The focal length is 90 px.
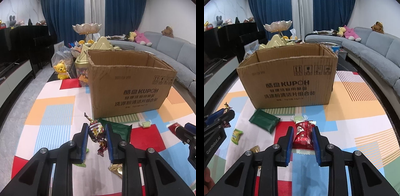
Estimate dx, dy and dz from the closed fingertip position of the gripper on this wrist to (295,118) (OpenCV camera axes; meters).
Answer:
(-0.020, 0.008, 0.110)

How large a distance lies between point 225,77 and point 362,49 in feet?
6.84

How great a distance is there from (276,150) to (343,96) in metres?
0.29

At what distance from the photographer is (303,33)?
81.76 inches

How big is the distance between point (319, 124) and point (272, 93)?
14.5 centimetres

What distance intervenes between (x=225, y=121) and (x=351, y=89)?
40.2 centimetres

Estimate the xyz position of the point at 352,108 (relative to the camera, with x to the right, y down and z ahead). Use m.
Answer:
(0.160, 0.030, 0.264)

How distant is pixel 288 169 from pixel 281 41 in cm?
41.2

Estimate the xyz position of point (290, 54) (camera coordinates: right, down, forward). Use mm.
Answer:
(-39, -150, 298)

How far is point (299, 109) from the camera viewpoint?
27.0cm

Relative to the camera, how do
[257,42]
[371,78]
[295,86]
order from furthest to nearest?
[371,78] > [257,42] > [295,86]

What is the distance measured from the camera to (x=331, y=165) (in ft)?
0.19

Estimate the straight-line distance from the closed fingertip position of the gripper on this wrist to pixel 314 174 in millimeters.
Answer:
113

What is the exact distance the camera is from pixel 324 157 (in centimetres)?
6.4

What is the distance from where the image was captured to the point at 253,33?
4.869ft

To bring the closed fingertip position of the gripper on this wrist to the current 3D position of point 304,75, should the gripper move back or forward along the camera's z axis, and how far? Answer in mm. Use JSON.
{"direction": "forward", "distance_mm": 72}

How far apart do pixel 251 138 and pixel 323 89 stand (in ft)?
0.76

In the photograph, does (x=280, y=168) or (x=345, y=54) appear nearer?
(x=280, y=168)

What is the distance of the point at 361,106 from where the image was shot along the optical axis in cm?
26.5

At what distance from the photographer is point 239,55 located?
1.36 m

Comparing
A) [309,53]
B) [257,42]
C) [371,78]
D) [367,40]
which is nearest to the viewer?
[309,53]

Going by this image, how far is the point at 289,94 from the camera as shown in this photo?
0.779 ft

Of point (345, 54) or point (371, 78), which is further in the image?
point (345, 54)

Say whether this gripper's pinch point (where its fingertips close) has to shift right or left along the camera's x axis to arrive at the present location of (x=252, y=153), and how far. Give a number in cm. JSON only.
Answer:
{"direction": "left", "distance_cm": 4.5}

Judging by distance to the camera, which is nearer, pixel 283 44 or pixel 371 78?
pixel 283 44

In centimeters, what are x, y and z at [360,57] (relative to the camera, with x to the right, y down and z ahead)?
(79.7, -57.5, 99.9)

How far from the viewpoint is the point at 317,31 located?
2.08 m
